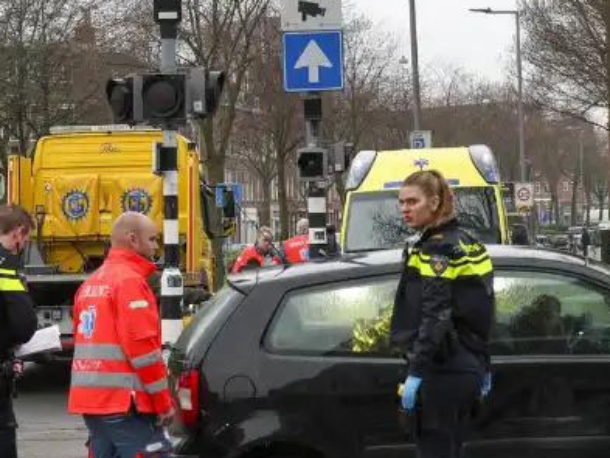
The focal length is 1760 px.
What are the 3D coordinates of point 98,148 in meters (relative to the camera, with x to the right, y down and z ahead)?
(-2.72, -1.07, 23.57)

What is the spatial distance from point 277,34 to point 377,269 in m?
40.6

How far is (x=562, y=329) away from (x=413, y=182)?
1.31 metres

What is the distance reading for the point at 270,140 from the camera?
6433 centimetres

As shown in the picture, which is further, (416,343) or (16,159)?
(16,159)

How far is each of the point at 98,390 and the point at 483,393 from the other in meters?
1.71

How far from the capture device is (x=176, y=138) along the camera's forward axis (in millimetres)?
11778

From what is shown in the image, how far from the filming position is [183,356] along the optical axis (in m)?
8.87

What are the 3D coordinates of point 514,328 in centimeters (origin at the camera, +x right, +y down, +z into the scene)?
(103, 49, 864)

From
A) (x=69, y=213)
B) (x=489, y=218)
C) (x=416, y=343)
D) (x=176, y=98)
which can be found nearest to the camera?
(x=416, y=343)

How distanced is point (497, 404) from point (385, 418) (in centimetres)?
55

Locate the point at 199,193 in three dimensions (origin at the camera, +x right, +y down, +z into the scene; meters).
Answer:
(-1.40, -0.48, 23.58)

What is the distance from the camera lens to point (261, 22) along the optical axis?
153ft

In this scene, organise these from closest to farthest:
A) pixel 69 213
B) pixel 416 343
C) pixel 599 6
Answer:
pixel 416 343 < pixel 69 213 < pixel 599 6

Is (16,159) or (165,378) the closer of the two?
(165,378)

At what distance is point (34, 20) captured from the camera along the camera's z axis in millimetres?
48557

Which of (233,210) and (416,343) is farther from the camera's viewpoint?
(233,210)

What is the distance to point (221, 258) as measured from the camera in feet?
120

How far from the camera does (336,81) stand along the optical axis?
15.6 metres

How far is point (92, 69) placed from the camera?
161 ft

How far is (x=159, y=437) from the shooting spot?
810 centimetres

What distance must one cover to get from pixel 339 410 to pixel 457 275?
1.21m

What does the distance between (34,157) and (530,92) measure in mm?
32521
